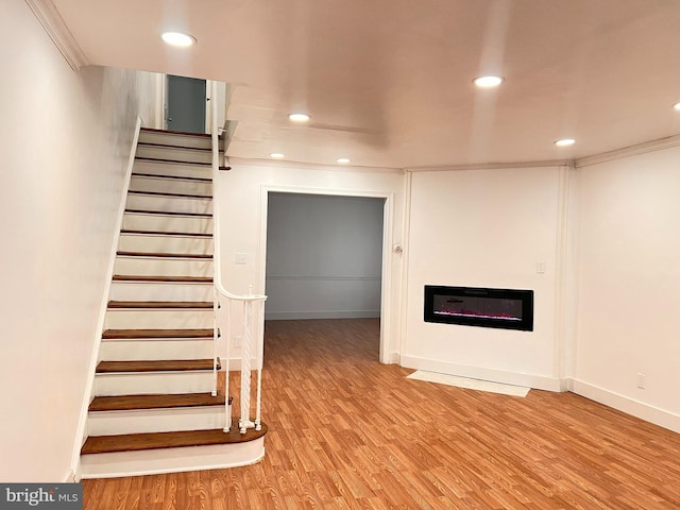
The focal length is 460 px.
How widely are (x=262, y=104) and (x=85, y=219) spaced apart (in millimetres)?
1267

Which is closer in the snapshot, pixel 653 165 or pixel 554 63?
pixel 554 63

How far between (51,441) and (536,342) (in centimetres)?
417

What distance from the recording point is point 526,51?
6.76 ft

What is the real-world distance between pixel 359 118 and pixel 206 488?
251 centimetres

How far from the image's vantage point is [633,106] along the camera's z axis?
9.32ft

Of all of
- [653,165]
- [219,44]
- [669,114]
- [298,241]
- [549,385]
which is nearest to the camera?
[219,44]

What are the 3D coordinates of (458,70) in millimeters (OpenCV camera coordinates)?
(589, -916, 2305)

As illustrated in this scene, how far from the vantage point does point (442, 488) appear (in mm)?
2664

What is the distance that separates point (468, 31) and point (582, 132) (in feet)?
6.71

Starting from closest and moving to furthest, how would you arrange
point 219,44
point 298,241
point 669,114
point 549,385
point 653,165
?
1. point 219,44
2. point 669,114
3. point 653,165
4. point 549,385
5. point 298,241

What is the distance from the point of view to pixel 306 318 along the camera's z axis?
28.1 ft

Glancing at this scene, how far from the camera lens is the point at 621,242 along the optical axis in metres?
4.09

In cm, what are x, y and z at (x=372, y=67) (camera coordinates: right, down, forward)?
(16, -93, 230)

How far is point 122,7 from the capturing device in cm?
177

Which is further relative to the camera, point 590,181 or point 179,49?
point 590,181

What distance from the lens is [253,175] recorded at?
5012 millimetres

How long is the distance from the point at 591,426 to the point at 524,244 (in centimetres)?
181

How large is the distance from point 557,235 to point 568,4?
10.8 ft

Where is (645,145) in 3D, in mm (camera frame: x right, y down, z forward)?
(2507, -903, 3805)

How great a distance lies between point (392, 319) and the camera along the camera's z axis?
541cm

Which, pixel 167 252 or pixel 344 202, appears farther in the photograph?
pixel 344 202

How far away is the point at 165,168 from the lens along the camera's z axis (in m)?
4.69
